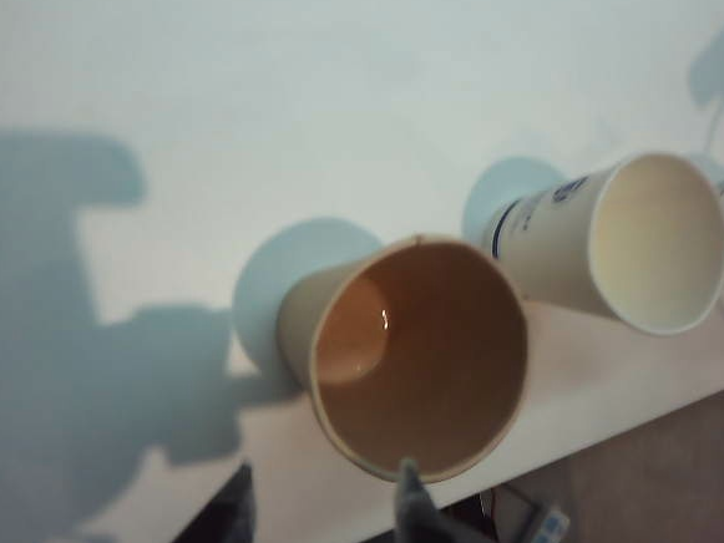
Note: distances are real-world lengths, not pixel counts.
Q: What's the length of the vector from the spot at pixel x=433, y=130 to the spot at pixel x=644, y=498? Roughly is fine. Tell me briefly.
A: 56 inches or so.
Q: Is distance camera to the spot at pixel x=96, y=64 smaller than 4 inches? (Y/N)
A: N.
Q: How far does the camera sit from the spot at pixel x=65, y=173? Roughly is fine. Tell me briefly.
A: Depth: 9 inches.
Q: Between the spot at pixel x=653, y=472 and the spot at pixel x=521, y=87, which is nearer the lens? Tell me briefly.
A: The spot at pixel x=521, y=87 sits closer.
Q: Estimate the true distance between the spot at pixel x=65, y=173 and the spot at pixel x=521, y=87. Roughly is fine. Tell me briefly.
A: Approximately 9 inches.
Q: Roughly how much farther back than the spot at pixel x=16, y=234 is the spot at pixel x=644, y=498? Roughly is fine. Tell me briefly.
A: 46 inches, approximately.
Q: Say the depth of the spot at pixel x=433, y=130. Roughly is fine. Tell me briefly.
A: The camera is 11 inches from the spot at pixel x=433, y=130.
